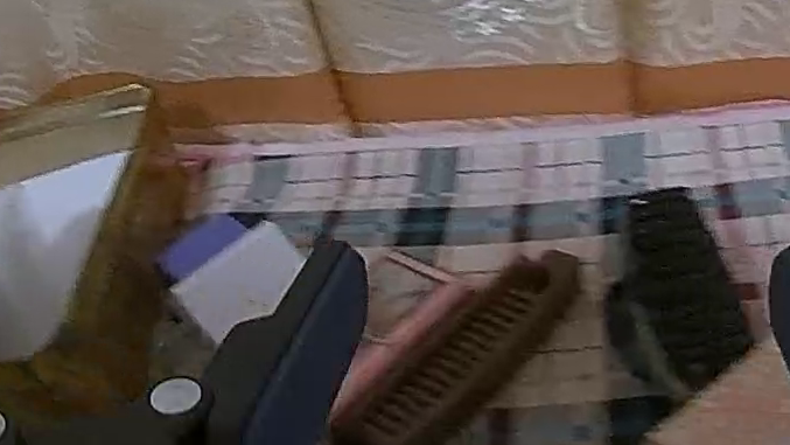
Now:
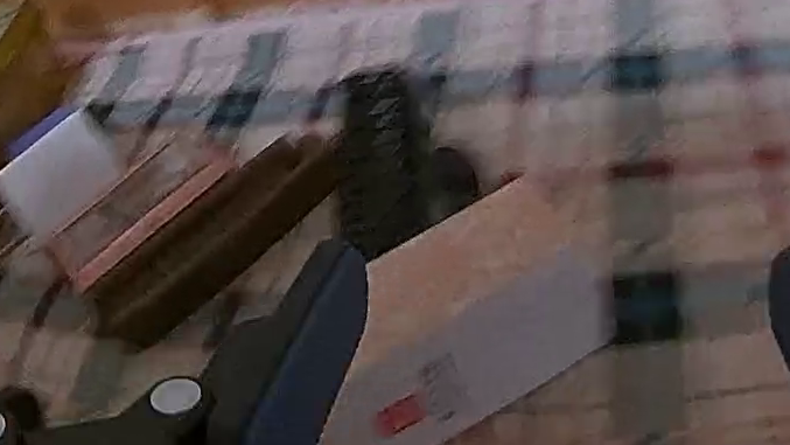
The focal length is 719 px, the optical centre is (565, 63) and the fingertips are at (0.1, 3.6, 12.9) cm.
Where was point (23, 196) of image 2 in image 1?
[205, 312]
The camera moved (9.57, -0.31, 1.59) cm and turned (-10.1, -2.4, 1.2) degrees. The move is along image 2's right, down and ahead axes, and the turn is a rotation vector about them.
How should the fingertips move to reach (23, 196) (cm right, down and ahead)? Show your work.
Match in image 1: (205, 312)
Lens distortion: too large to triangulate
Depth: about 20.9 cm
Right of the camera: about -20.3 cm
Down from the camera: about 5.0 cm
Offset = (right, down, depth) - fingertips = (-20.3, 5.0, 20.9) - (0.1, 3.6, 12.9) = (-20.4, 1.4, 8.0) cm
Would closing now pinch that exact spot? no
